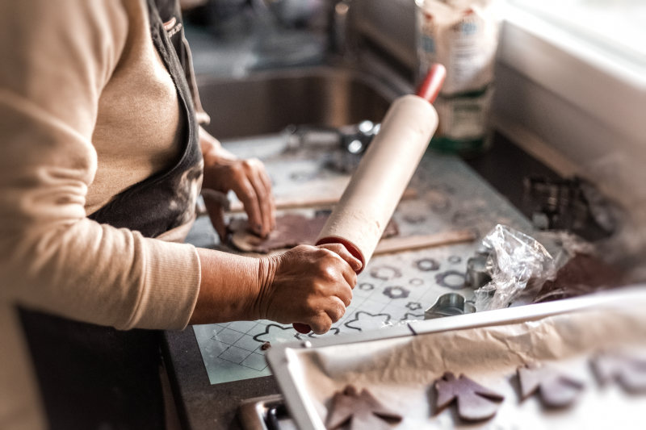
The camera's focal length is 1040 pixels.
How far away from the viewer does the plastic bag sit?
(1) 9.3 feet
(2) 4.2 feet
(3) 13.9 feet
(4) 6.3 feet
2
